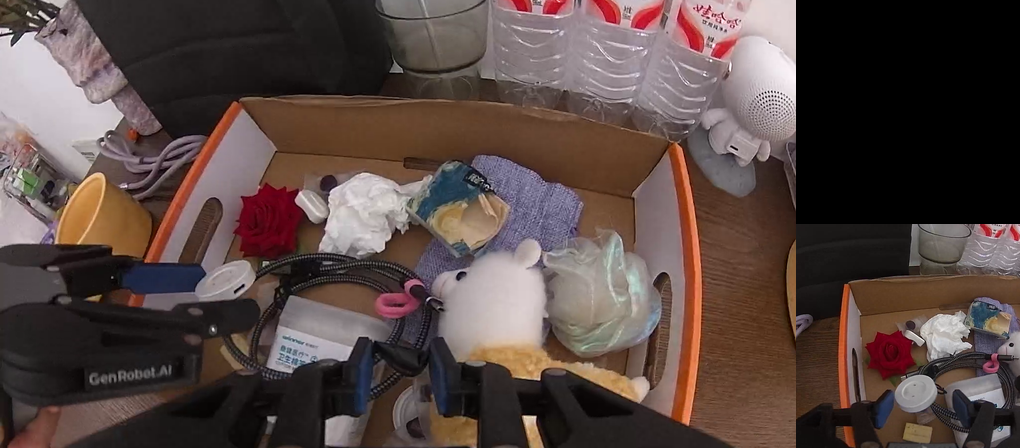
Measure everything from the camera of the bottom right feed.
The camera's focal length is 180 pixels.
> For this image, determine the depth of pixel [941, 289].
~9.8in.
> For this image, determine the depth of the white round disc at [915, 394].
~5.8in.
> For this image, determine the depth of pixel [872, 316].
~10.7in.
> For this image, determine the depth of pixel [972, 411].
~3.5in.
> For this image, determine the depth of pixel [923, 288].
~9.6in.
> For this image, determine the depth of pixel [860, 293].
~9.1in.
